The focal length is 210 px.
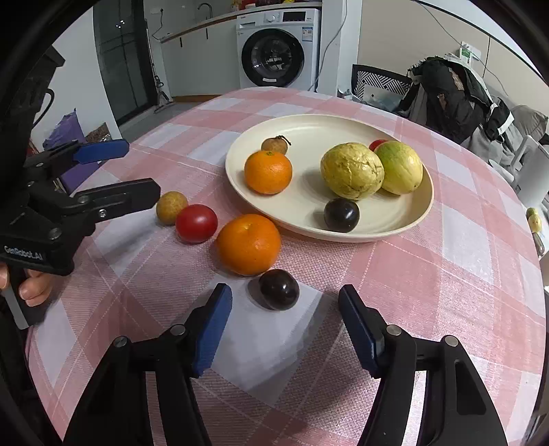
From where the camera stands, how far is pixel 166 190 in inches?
7.60

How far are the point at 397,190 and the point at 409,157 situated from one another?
0.032 m

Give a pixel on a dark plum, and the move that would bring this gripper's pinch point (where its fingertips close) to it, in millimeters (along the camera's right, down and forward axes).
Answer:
(279, 289), offset (-4, -8, -17)

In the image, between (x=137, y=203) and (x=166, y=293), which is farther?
(x=166, y=293)

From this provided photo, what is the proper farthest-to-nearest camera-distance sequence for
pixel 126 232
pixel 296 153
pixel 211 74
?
1. pixel 211 74
2. pixel 296 153
3. pixel 126 232

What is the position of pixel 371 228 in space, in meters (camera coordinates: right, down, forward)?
(0.069, -0.007, 0.155)

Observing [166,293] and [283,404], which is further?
[166,293]

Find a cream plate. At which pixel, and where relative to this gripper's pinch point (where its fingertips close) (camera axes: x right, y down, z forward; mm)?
[309, 129], offset (32, -174, 114)

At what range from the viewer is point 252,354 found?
106mm

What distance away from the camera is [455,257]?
141mm

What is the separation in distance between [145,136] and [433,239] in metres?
0.453

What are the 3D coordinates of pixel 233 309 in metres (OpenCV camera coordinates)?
(-0.031, 0.045, 0.123)

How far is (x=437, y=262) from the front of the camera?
139 mm

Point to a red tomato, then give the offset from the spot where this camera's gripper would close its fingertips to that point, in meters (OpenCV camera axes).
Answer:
(196, 223), offset (-0.061, -0.045, 0.006)

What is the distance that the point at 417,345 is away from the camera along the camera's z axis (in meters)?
0.065

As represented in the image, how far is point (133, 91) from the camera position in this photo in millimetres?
1481

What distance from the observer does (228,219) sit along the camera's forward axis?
0.547 ft

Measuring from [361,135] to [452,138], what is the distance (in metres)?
0.905

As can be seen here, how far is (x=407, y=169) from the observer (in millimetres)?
146

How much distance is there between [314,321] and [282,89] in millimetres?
503

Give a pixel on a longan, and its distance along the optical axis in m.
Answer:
(172, 208), 0.150 m
